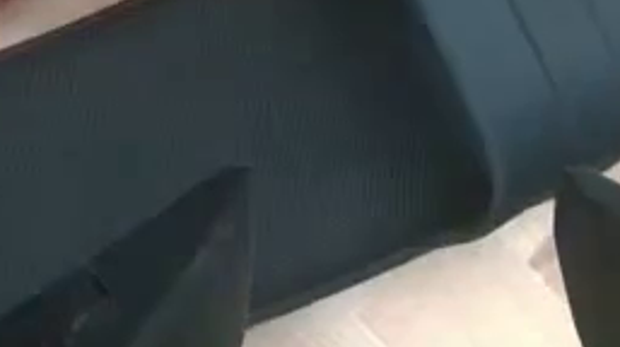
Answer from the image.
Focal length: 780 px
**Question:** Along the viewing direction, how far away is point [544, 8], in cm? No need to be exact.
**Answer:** 20

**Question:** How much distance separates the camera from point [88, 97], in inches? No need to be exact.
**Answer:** 8

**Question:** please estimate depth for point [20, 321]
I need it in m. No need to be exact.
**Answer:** 0.06

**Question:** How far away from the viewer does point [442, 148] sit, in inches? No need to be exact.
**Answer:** 8

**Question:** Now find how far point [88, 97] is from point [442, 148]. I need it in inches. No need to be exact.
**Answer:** 4

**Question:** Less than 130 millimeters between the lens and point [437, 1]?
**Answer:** No

